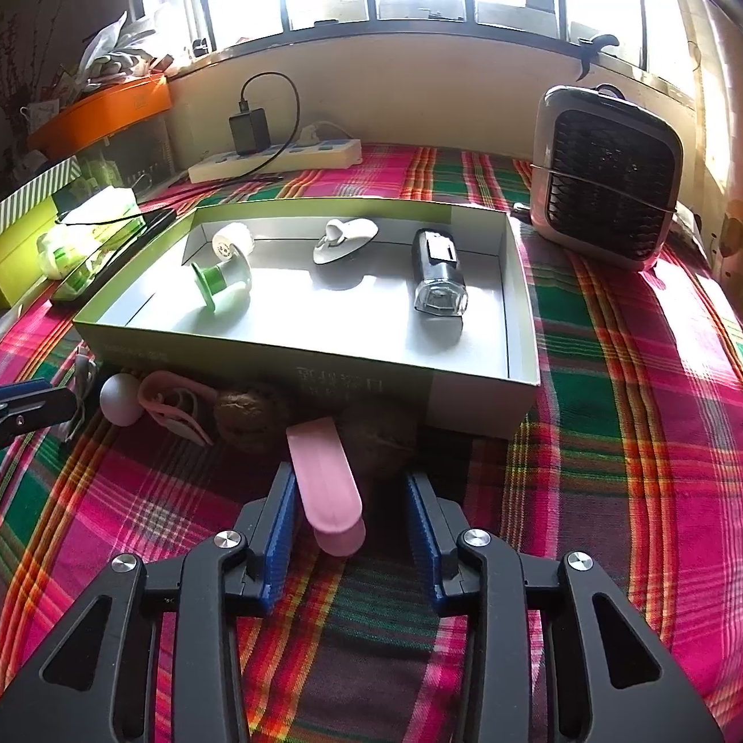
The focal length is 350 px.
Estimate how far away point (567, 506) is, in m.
0.112
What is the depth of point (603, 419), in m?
0.133
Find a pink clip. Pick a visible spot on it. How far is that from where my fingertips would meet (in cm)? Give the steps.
Where the fingertips would meet: pixel (350, 479), depth ~ 12.9 cm
Pink clip: pixel (332, 501), depth ~ 10.2 cm
Forward = object depth - fingertip depth = 10.2 - 12.9 = -2.7 cm
Right of the fingertips ~ -0.6 cm
Down from the fingertips ~ -0.1 cm
Distance = sqrt(forward**2 + right**2 + down**2) = sqrt((-2.7)**2 + (-0.6)**2 + (-0.1)**2) = 2.8 cm
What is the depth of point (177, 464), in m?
0.142
